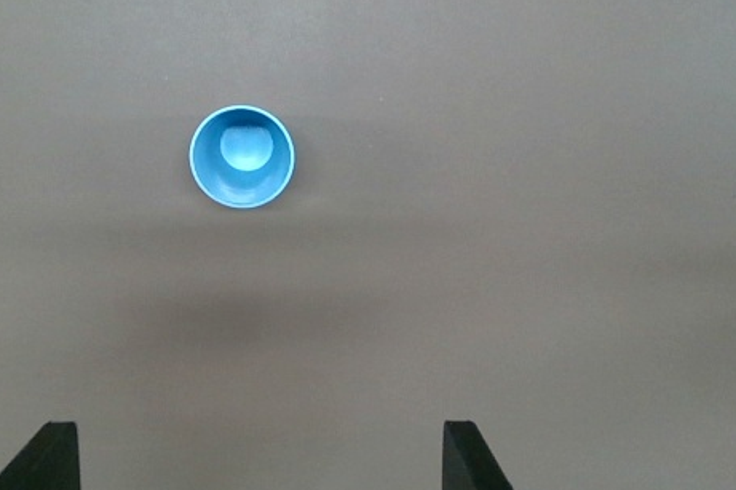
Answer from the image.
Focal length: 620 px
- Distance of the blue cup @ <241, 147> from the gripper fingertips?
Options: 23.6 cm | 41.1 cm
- 41.1 cm
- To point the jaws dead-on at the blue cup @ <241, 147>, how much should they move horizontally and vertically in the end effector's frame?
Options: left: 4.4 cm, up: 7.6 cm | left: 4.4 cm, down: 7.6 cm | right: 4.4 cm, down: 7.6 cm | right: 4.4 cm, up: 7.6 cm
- left: 4.4 cm, up: 7.6 cm
